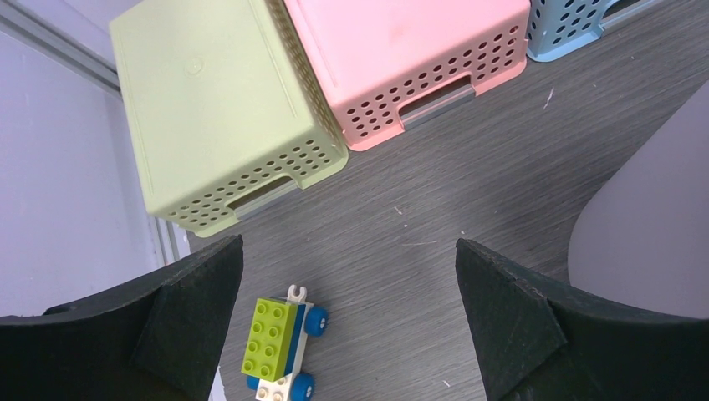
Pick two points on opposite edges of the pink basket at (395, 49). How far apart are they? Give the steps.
Physical size ≈ 20.4 cm
Edges: (317, 75), (516, 75)
Apparent size = 516 - 317 = 199 px
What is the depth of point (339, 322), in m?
0.360
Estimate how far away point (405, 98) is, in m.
0.350
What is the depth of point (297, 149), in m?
0.351
